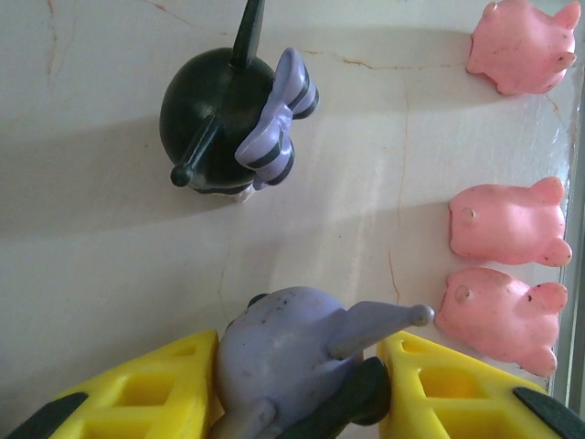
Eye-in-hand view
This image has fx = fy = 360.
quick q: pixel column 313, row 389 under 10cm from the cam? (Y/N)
Y.
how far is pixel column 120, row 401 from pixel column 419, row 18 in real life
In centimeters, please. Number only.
17.7
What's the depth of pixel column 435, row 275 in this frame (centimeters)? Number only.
14.3
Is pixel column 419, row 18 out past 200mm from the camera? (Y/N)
N.
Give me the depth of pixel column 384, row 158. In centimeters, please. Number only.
14.4
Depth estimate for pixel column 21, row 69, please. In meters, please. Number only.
0.113
